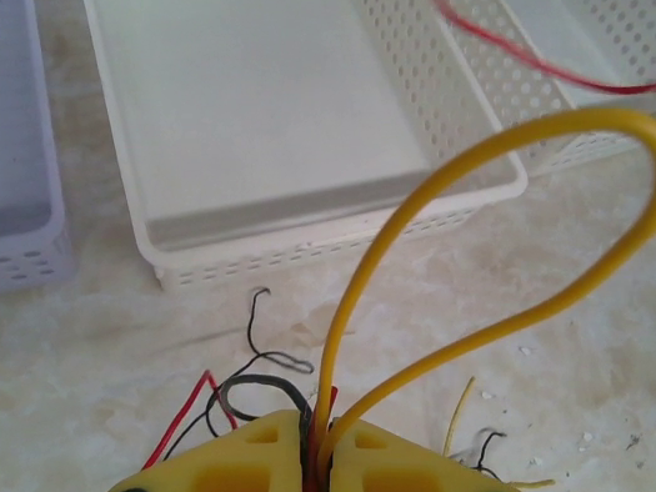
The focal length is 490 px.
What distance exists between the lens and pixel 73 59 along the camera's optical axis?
1.265 feet

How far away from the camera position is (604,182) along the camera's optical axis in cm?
47.3

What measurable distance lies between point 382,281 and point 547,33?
1.224 feet

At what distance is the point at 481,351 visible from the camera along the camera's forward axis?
36.4cm

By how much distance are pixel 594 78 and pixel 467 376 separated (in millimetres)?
375

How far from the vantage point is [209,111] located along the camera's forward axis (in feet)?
1.29

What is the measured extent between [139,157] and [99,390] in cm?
16.7

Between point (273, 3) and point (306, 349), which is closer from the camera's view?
point (306, 349)

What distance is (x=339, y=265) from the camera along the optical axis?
1.201 ft

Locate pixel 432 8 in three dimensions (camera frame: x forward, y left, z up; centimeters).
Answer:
(38.8, -8.1, 18.5)

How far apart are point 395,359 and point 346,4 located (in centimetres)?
34.5

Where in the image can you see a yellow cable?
(509, 146)

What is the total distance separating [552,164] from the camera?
43.4cm

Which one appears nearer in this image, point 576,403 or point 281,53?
point 576,403

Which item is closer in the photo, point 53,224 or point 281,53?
point 53,224

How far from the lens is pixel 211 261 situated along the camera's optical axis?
25.6 cm

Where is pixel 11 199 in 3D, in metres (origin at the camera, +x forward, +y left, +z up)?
(0.323, 0.213, 0.032)

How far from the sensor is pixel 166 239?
1.109 ft
